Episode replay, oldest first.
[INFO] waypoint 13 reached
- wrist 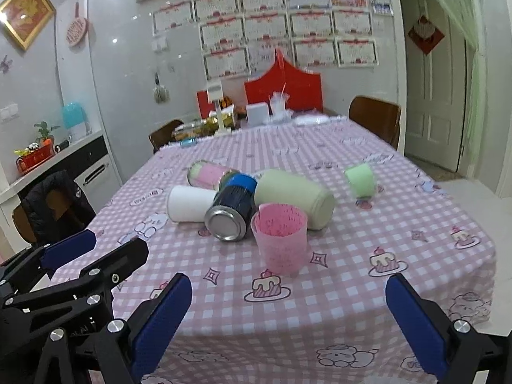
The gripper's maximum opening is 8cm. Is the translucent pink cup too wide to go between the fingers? No.
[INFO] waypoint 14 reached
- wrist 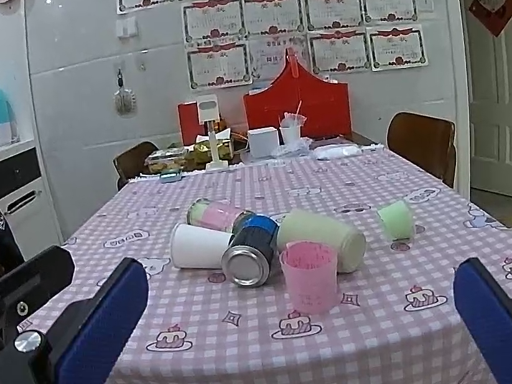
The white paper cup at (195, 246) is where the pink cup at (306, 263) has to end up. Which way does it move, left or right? Left.
